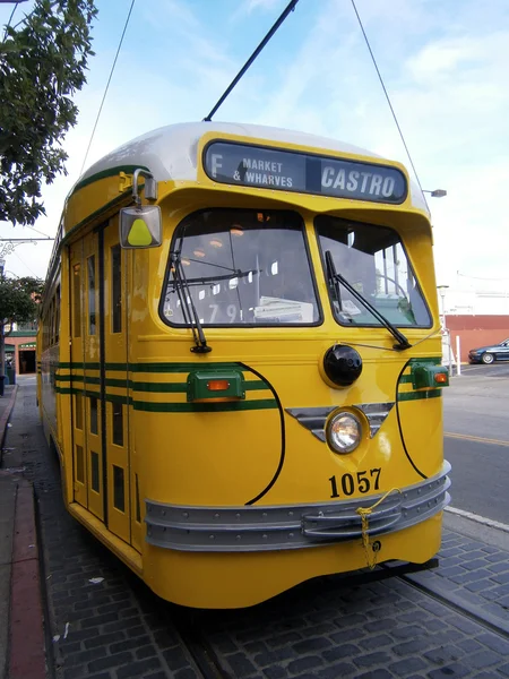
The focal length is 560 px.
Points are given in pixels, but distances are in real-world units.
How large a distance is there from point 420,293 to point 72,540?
3.91m

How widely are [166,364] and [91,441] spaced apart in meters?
1.70

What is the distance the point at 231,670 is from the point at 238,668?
4cm

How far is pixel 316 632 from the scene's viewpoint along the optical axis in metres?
3.42

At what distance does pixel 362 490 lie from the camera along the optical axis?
3252mm

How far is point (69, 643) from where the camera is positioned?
3.42 meters

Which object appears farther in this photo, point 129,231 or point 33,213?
point 33,213

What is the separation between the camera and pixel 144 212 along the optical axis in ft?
9.74

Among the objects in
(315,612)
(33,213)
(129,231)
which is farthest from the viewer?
(33,213)

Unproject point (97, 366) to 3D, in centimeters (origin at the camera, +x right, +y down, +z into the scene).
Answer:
(-119, 20, 423)

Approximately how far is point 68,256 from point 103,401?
157 centimetres

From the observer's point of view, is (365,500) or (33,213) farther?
(33,213)

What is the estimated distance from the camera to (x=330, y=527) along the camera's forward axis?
308 cm

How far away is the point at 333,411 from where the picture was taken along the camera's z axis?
3.23m

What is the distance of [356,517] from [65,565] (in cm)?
286

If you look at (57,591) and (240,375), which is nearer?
(240,375)

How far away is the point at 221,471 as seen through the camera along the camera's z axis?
307 cm

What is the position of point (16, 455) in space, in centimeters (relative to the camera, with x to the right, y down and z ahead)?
(-433, 211, 1014)

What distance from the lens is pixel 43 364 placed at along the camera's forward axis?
9.73 meters

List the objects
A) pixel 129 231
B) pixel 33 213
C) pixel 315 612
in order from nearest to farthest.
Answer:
pixel 129 231 → pixel 315 612 → pixel 33 213

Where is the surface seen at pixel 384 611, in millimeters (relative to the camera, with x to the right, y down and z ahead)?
(848, 1781, 3650)

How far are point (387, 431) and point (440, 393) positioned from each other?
0.65m

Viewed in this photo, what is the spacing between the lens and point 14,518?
5766 millimetres
